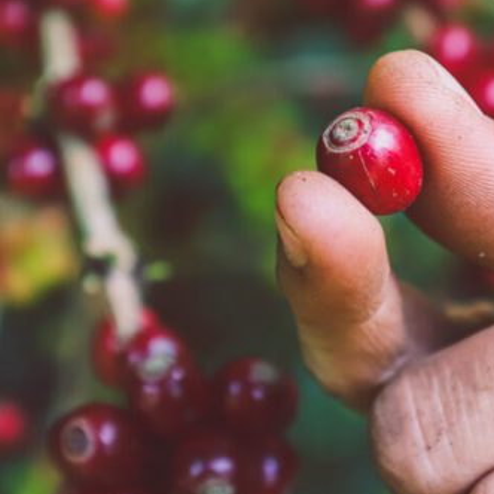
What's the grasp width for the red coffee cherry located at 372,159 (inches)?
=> ~0.6 inches.
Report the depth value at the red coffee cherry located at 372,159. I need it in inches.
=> ~6.8 inches.
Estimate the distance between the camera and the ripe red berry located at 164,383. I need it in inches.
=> ~7.9 inches.
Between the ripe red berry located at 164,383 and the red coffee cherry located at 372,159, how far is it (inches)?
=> ~2.0 inches.
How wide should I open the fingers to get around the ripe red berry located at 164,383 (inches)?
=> ~0.4 inches.
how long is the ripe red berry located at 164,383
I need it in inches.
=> ~0.6 inches.
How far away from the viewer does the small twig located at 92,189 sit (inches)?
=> ~9.2 inches.
